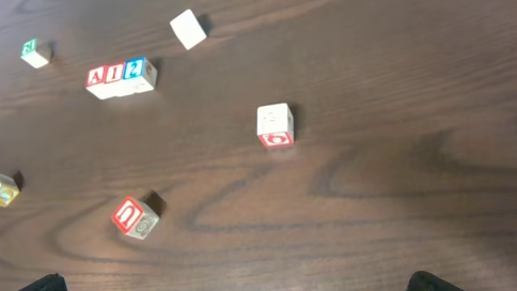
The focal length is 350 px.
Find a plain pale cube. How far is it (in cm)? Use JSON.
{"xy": [190, 34], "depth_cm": 43.5}
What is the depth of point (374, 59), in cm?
34.5
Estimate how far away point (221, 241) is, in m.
0.340
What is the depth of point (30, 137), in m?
0.505
